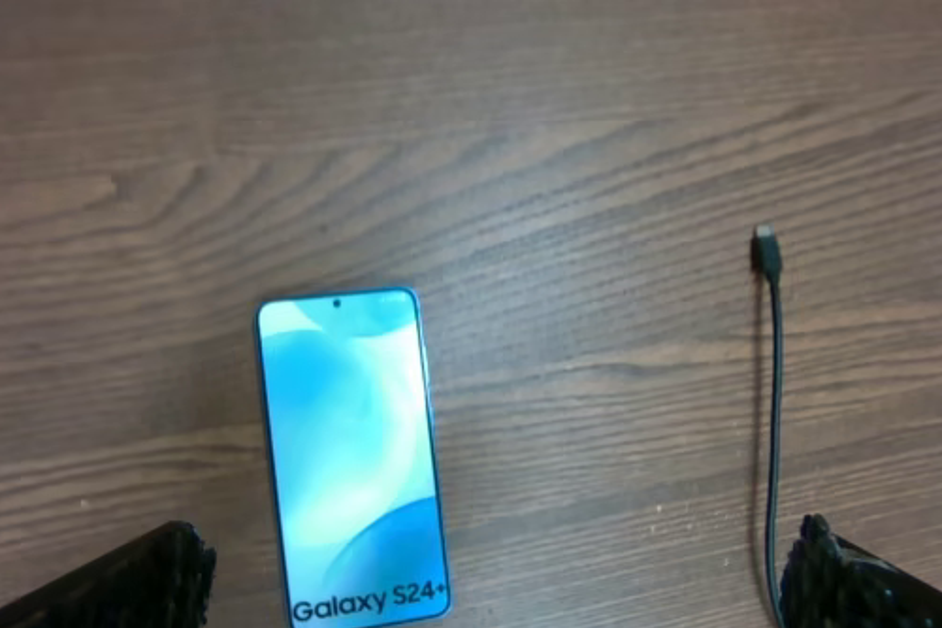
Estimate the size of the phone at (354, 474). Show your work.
Real size ≈ 15.5 cm
Edges: (335, 295), (371, 627)
Apparent size = √((371 - 335)² + (627 - 295)²) = 334 px
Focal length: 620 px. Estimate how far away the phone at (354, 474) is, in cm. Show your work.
Distance from the camera = focal length · real size / apparent size = 620 · 15.5 / 334 = 28.8 cm
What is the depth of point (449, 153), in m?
0.307
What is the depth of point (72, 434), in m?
0.273
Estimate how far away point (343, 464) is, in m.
0.284
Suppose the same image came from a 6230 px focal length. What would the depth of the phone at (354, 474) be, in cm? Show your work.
Distance from the camera = focal length · real size / apparent size = 6230 · 15.5 / 334 = 289.1 cm
